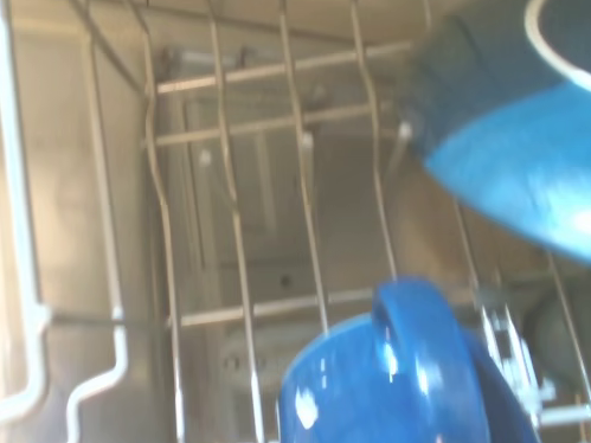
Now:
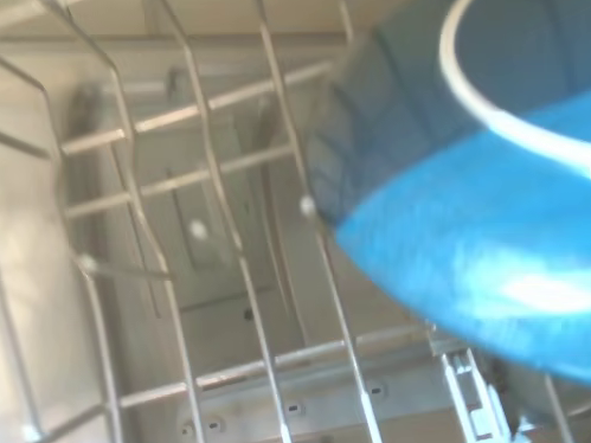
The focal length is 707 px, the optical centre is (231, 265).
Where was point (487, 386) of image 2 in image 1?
[520, 341]
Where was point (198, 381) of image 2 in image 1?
[254, 309]
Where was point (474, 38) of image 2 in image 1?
[557, 18]
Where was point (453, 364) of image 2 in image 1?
[490, 318]
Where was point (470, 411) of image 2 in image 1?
[503, 361]
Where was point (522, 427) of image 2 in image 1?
[543, 379]
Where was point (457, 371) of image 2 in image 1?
[494, 325]
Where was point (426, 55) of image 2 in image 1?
[515, 27]
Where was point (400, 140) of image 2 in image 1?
[491, 88]
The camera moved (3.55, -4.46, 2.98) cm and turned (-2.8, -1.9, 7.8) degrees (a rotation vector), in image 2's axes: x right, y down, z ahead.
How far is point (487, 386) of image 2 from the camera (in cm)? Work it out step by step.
In image 1: (520, 341)
Lens distortion: small
Corrected for the turn = (520, 341) rotated by (2.8, 1.9, -7.8) degrees = (552, 265)
Disparity in y = 265 − 386 = -121 px
Pixels from centre = 265 − 265 = 0 px
Depth = (focal length × move down − pixels from centre × move ahead) / disparity = (707 × (-4.46) − 0 × 2.98) / (-121) = (-3153.22 − 0) / (-121) = -3153.22 / (-121) = 26.1 cm
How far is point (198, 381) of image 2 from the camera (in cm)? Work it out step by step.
In image 1: (254, 309)
Lens distortion: small
Corrected for the turn = (254, 309) rotated by (2.8, 1.9, -7.8) degrees = (281, 269)
Disparity in y = 269 − 381 = -112 px
Pixels from centre = 269 − 265 = 4 px
Depth = (focal length × move down − pixels from centre × move ahead) / disparity = (707 × (-4.46) − 4 × 2.98) / (-112) = (-3153.22 − 11.92) / (-112) = -3165.14 / (-112) = 28.3 cm
